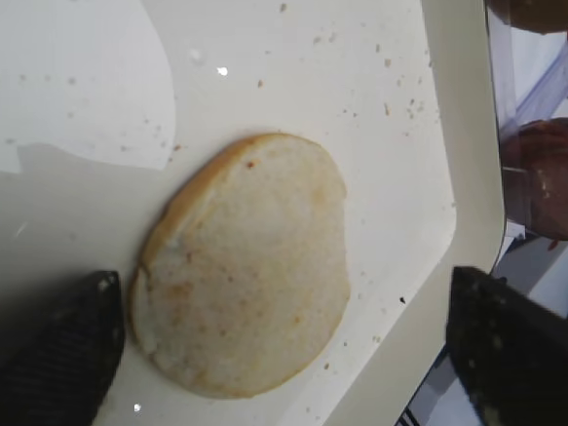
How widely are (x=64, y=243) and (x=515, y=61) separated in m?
0.280

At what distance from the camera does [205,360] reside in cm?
14.7

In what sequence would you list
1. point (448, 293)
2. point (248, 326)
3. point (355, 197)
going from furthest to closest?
point (355, 197) > point (248, 326) > point (448, 293)

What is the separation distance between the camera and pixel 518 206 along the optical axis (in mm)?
267

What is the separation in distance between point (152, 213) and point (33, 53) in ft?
0.162

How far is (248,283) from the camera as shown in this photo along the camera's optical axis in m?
0.153

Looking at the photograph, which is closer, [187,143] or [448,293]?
[448,293]

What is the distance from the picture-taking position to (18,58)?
0.103m

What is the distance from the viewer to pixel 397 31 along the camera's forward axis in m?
0.197

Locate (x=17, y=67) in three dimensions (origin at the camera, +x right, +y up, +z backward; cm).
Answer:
(-5.8, 3.1, -10.3)

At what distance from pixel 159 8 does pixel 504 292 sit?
0.106 m

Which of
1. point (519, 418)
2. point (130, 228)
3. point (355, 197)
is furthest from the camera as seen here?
point (355, 197)

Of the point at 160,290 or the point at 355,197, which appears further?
the point at 355,197

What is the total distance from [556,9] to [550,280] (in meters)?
0.283

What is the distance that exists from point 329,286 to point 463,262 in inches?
4.86

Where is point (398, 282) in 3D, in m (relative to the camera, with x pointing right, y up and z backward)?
(0.058, -0.035, -0.244)

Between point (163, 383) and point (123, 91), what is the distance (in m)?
0.089

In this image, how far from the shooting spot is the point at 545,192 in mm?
254

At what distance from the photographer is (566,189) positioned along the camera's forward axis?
0.806ft

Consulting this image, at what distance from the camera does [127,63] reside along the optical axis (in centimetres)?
11.9

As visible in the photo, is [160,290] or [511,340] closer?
[511,340]

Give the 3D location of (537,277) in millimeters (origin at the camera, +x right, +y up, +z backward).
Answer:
(215, -54, -412)

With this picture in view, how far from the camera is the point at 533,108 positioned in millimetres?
319
